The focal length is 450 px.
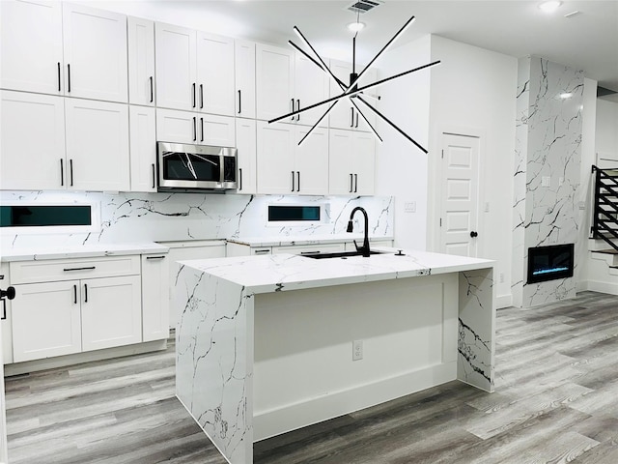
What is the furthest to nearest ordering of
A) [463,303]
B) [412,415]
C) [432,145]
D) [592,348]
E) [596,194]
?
[596,194]
[432,145]
[592,348]
[463,303]
[412,415]

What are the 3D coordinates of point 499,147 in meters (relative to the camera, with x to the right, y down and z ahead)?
(2.29, -1.01, 5.37)

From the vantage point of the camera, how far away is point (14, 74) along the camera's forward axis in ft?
11.1

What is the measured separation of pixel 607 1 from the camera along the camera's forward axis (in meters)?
3.88

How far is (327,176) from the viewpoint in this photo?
5023mm

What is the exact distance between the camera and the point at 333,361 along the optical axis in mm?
2627

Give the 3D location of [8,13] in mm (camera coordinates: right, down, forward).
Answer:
(-2238, -1627, 3328)

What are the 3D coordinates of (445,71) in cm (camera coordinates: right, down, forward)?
(147, -173, 482)

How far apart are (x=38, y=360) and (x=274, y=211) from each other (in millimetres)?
2667

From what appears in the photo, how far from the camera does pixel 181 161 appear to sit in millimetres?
4062

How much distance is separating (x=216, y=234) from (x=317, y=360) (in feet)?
8.16

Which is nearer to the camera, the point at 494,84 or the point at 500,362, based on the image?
the point at 500,362

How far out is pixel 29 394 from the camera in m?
2.93

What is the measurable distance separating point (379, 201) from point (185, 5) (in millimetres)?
2930

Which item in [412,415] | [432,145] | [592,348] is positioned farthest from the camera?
[432,145]

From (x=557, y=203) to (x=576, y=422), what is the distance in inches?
154

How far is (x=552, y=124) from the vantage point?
5.63m

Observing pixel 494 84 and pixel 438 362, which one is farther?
pixel 494 84

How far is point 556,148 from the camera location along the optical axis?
5707mm

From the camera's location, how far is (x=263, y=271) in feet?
7.96

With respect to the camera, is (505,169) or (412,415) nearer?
(412,415)

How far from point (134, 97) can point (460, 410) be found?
11.5ft

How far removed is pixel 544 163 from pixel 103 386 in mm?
5378
